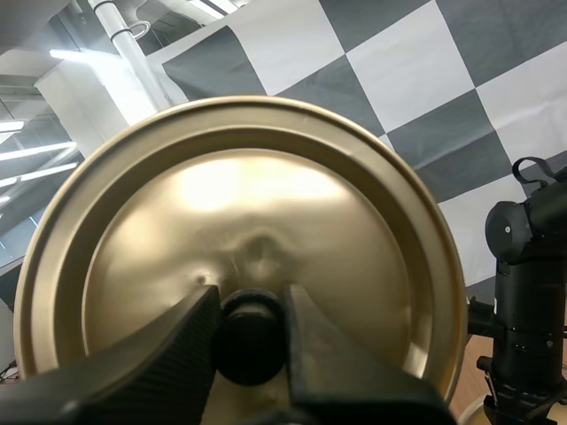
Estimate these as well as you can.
Prompt: What is the distance between the camera and pixel x=535, y=314? Answer in a sentence.
Response: The z-distance from the camera to pixel x=535, y=314 is 0.306 m.

Prompt: i need the depth for pixel x=220, y=242
Answer in a sentence.
Response: Along the camera's viewing axis, pixel x=220, y=242 is 0.143 m out.

Prompt: Which one is less deep in the scene, pixel x=172, y=204 or pixel x=289, y=34? Answer in a sentence.
Response: Checking pixel x=172, y=204 against pixel x=289, y=34, the one with less depth is pixel x=172, y=204.

Prompt: Less than 0.8 m between the lens and pixel x=486, y=73? True or false?
Response: True

Prompt: Please determine how far apart pixel x=535, y=314 and pixel x=172, y=204 are. Answer in a sentence.
Response: The straight-line distance between pixel x=535, y=314 and pixel x=172, y=204 is 0.329 m.

Prompt: Which is at a greater distance from the camera, pixel x=90, y=77 or pixel x=266, y=85? Answer in a sentence.
Response: Between pixel x=90, y=77 and pixel x=266, y=85, the one lying at greater depth is pixel x=90, y=77.

Prompt: How far is it from pixel x=266, y=85 over to pixel x=90, y=77? Answer in a sentence.
Response: From pixel x=266, y=85 to pixel x=90, y=77 it is 4.302 m.

Prompt: Pixel x=289, y=34 from pixel x=486, y=73, distance? Answer in a sentence.
Response: The segment joining pixel x=289, y=34 and pixel x=486, y=73 has a length of 0.338 m.

